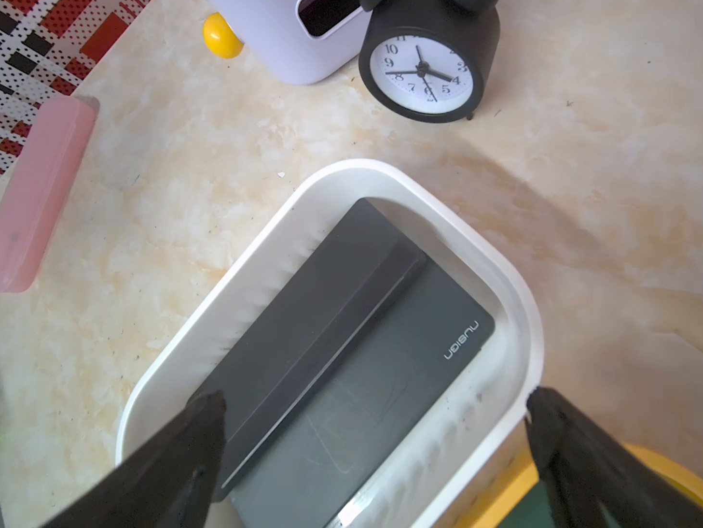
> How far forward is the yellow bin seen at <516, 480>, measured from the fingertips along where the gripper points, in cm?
Approx. 1.8 cm.
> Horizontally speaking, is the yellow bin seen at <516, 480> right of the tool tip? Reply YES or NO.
YES.
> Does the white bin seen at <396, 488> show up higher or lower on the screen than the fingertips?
Lower.
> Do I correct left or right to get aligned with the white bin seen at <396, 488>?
Right.
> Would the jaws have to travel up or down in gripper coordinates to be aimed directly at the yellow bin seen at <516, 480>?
Down.
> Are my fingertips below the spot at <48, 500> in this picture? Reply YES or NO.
NO.
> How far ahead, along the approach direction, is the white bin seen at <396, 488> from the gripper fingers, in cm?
Approx. 5.4 cm.
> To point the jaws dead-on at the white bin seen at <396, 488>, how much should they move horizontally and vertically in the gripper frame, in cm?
Right by 1.4 cm, then down by 13.9 cm.
